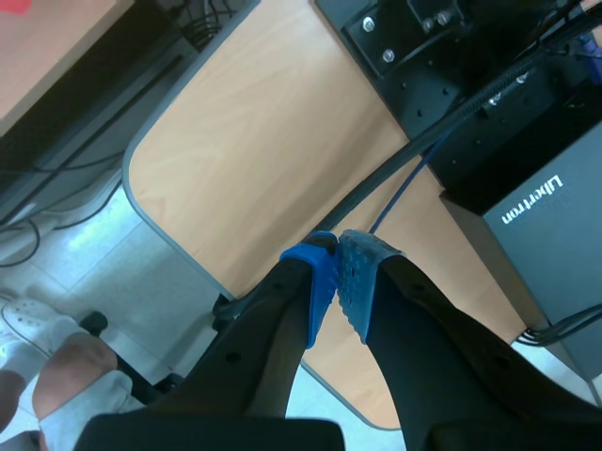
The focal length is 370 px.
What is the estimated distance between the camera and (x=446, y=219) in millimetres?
387

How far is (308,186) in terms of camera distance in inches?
14.04

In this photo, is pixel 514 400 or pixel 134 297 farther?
pixel 134 297

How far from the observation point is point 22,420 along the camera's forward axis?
118.4 cm

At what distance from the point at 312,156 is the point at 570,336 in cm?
31.2

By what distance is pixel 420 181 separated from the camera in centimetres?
37.0

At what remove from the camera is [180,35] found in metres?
0.495

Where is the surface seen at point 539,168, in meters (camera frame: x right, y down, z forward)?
(0.195, -0.053, 0.303)

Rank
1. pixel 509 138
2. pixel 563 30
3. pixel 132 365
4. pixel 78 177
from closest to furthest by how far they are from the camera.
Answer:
pixel 563 30 < pixel 509 138 < pixel 78 177 < pixel 132 365

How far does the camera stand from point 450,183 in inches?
14.54

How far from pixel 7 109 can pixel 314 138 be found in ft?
0.891

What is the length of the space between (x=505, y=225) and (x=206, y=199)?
0.873 feet

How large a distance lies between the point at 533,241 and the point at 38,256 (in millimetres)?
1212

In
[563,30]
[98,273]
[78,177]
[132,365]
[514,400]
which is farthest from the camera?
[132,365]

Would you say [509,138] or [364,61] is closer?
[364,61]

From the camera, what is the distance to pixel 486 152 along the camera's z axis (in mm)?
361

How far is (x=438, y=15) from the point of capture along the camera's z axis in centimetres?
28.2

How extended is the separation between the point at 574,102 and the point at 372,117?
185mm

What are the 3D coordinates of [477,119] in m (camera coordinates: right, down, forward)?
(0.164, -0.108, 0.349)

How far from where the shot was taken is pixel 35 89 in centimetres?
32.4

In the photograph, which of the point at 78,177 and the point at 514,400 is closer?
the point at 514,400

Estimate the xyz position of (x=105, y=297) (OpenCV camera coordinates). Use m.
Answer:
(-0.605, 0.198, 1.121)

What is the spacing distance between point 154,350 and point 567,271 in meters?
1.189
